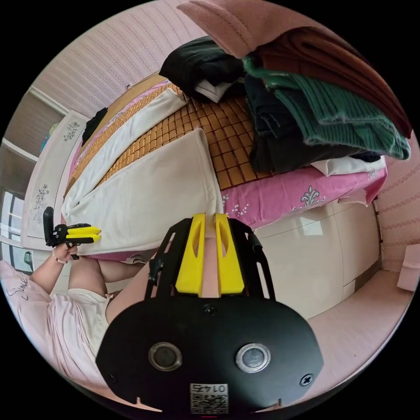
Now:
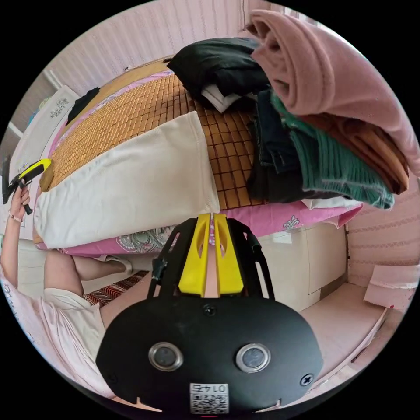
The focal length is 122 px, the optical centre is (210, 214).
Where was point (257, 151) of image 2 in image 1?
[254, 125]
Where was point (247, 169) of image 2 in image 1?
[249, 145]
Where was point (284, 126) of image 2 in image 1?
[268, 90]
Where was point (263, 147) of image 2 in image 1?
[256, 117]
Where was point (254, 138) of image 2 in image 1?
[250, 114]
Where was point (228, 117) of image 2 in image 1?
[225, 104]
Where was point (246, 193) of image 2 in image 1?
[250, 167]
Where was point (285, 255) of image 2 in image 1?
[315, 245]
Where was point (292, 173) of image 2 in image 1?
[292, 134]
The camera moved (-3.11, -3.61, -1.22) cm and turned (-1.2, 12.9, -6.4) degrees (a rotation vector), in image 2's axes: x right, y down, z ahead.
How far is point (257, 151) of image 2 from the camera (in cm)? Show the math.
Match in image 1: (254, 125)
Lens distortion: too large to triangulate
Depth ≈ 19.4 cm
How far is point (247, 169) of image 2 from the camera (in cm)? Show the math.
Match in image 1: (249, 145)
Lens distortion: too large to triangulate
Depth ≈ 21.3 cm
